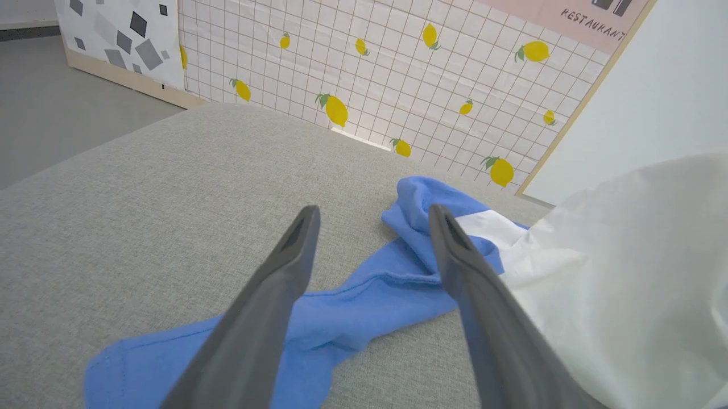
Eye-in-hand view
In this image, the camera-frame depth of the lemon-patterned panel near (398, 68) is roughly 0.814 m.
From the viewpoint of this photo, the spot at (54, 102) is 0.901 m away.
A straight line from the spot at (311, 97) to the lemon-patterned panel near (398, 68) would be 0.296 m long.
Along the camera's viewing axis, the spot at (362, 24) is 0.771 m out.
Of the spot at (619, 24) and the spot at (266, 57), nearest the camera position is the spot at (619, 24).
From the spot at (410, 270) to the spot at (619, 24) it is 0.874 m.
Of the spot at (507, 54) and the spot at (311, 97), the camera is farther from the spot at (311, 97).
